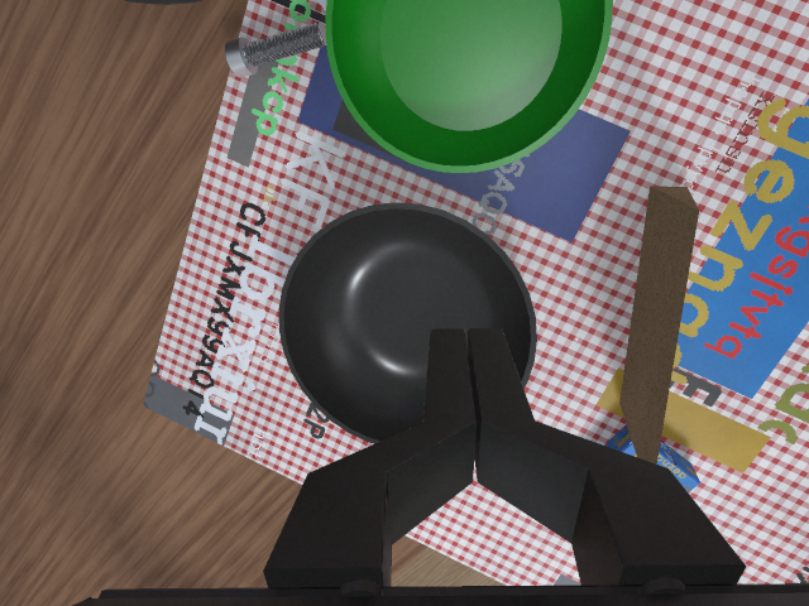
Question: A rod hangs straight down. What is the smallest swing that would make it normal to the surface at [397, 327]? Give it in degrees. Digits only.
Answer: 0

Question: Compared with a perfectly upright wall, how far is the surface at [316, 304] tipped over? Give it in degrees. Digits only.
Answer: 39

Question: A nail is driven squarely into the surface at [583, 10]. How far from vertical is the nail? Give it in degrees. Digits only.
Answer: 54

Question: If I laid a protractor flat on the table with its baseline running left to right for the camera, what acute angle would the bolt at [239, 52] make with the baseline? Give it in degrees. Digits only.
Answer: 13

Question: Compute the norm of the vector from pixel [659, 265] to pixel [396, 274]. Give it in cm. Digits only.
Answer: 13.8

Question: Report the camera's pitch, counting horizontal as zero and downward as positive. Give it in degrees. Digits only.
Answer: 69

